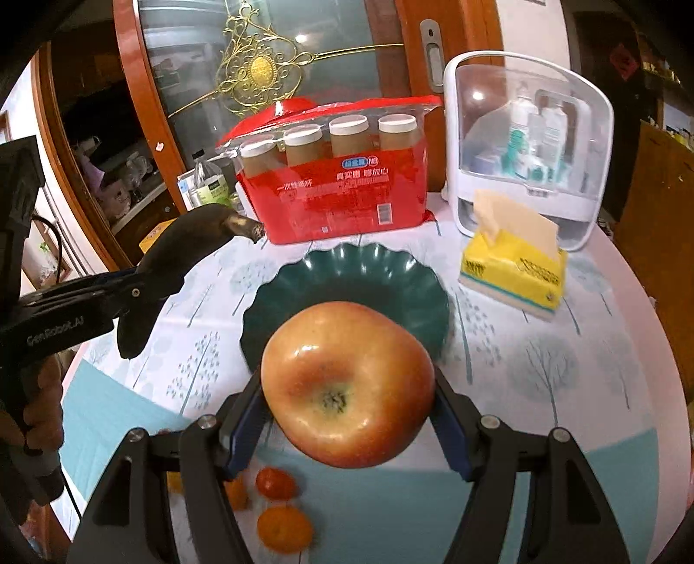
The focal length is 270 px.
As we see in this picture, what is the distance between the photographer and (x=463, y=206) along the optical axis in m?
0.356

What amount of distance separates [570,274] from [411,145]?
30.6cm

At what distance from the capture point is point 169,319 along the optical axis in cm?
38.2

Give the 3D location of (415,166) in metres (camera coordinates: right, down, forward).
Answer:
(0.098, -0.191, 0.341)

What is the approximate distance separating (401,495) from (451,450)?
156 millimetres

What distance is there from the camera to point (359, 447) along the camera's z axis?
7.8cm

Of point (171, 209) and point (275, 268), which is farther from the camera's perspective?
point (171, 209)

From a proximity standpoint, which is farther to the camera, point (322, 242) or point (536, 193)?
point (322, 242)

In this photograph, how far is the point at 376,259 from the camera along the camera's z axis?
0.363 meters

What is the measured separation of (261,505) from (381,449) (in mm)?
198

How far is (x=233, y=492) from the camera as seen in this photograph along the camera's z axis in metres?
0.170

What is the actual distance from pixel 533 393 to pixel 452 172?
0.301 m

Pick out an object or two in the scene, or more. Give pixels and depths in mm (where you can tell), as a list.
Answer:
- yellow tissue box (512,269): 261 mm
- plate (347,278): 357 mm
- white clear-fronted storage box (525,143)
- red-yellow apple (347,382): 85 mm
- banana (174,265): 140 mm

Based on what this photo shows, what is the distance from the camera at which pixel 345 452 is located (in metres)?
0.078

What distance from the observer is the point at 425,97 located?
0.279 m

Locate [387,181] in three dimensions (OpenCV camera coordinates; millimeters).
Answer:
(57, -170, 355)

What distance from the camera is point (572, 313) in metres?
0.254

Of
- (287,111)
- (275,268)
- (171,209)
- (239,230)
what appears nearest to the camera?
(239,230)
